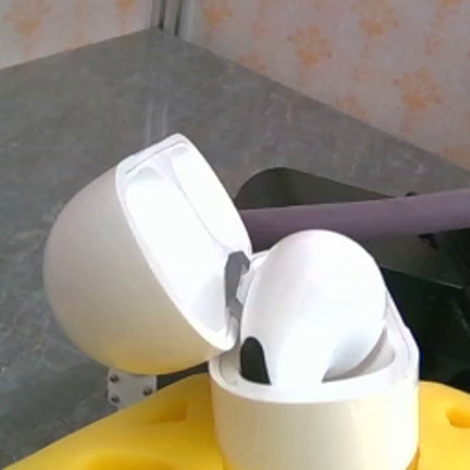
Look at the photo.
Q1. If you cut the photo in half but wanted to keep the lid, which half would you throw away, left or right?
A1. right

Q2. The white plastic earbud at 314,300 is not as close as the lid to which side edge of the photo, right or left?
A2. left

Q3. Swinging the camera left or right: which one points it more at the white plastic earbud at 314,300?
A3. right

